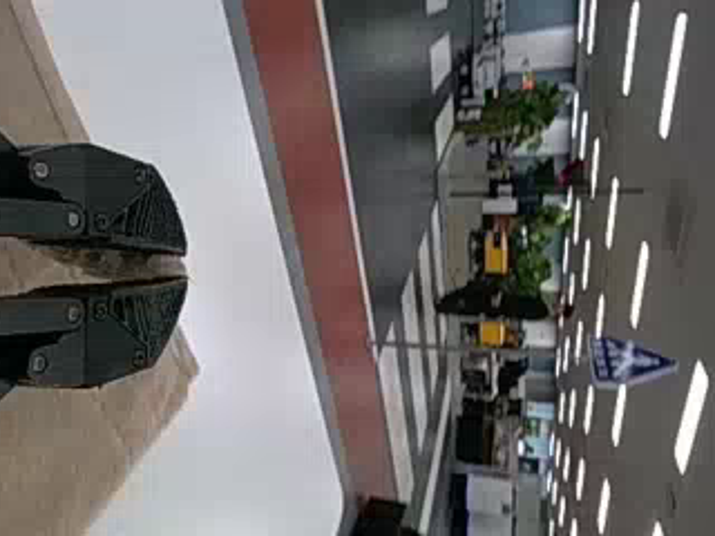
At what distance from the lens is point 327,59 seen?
2.882 meters

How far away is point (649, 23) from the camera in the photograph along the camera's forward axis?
6386 millimetres

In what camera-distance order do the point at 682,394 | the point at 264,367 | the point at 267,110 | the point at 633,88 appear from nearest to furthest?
the point at 264,367
the point at 267,110
the point at 682,394
the point at 633,88

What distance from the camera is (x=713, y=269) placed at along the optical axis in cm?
425.3

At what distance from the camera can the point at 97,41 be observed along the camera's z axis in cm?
31.0

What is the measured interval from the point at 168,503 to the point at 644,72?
7932 mm

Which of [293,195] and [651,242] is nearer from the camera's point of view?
[293,195]

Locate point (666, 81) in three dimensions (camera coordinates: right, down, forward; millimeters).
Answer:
(3552, -2146, 5563)

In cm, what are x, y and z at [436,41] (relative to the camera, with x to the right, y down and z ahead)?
(107.0, -307.3, 653.2)

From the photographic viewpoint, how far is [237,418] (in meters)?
0.482

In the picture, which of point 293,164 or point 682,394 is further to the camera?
point 682,394

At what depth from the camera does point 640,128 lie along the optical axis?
266.36 inches

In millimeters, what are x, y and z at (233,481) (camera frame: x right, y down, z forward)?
(-123, 211, 475)

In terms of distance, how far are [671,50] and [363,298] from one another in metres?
4.792

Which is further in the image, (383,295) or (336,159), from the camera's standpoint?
(383,295)

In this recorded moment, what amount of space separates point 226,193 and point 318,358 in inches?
95.57

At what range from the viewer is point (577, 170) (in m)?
6.230

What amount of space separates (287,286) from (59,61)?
0.341m

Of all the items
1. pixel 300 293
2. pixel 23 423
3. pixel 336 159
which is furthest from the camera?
pixel 336 159

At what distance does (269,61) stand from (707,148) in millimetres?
4267

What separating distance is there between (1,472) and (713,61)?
18.568 ft

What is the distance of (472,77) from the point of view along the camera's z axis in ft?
29.834

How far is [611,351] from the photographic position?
10.337 ft
